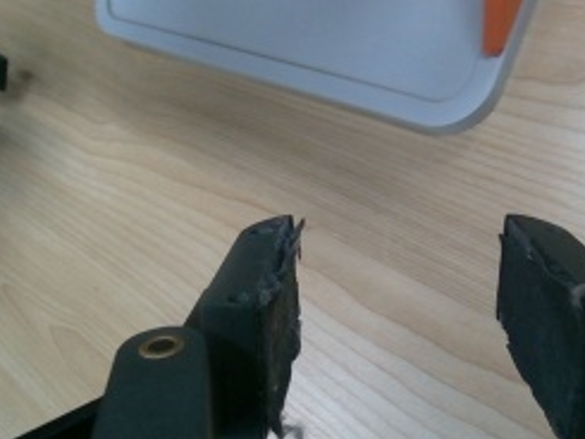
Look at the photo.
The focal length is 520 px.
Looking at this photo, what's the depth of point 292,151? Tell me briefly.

23.8 centimeters or so.

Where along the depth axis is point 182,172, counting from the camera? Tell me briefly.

It's about 27.8 centimeters away.

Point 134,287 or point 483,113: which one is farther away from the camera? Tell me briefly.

Point 134,287, it's more distant.

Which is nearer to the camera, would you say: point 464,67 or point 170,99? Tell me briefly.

Point 464,67.

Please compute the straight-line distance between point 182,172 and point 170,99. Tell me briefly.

4.2 centimeters or so.

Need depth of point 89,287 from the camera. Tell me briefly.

Estimated at 31.5 centimeters.

